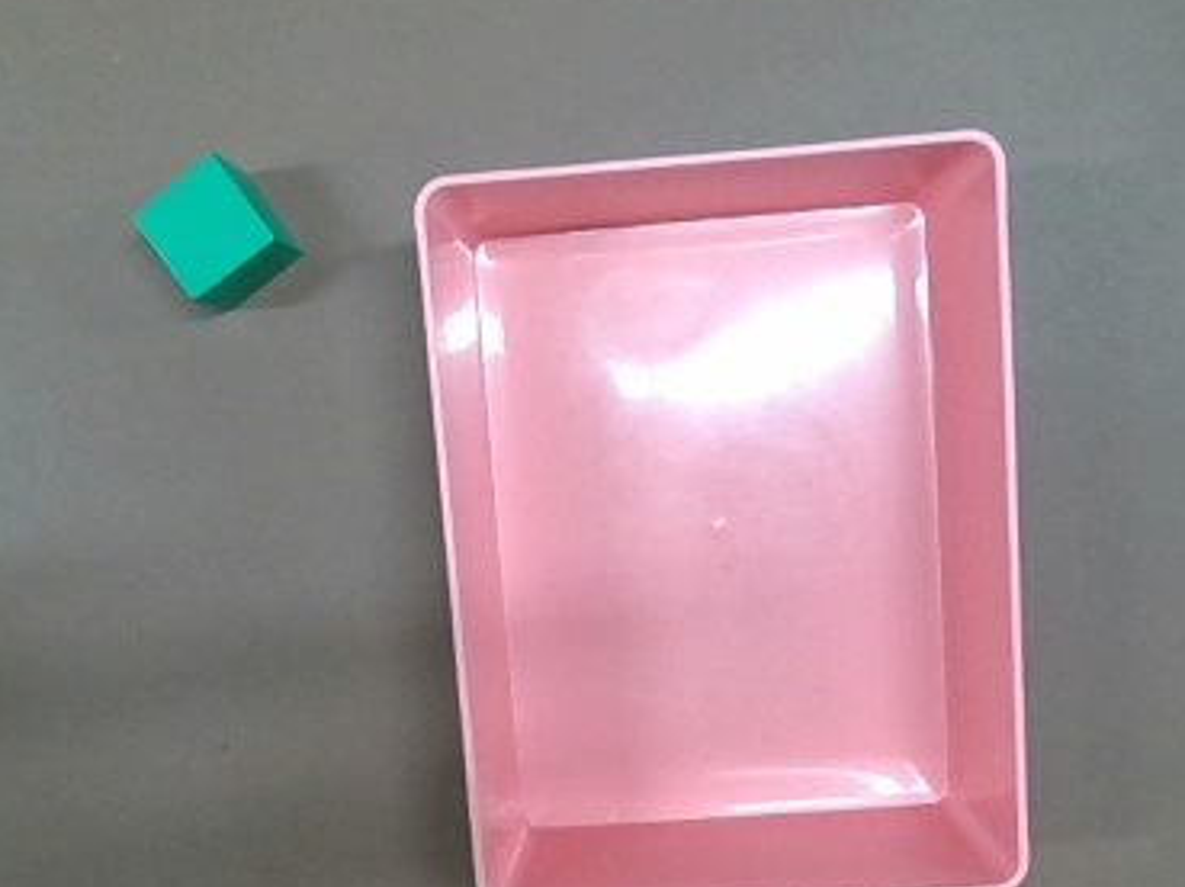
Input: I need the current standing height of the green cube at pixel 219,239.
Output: 4.7 cm
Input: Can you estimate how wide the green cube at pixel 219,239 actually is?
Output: 5.6 cm
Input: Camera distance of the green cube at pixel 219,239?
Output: 56.8 cm
